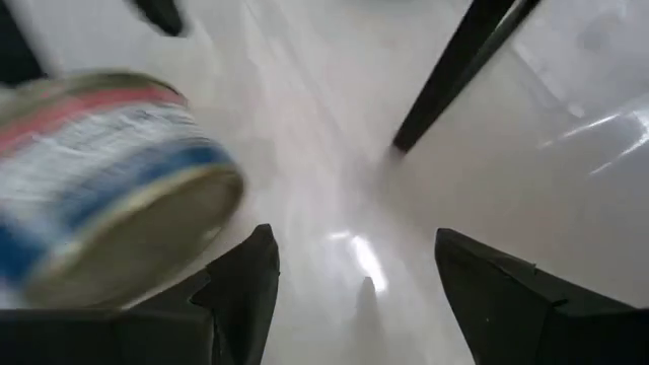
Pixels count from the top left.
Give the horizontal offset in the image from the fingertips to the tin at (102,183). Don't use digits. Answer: three inches left
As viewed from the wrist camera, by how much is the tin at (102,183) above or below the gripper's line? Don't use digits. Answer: one inch up
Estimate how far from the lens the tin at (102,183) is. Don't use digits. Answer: three inches
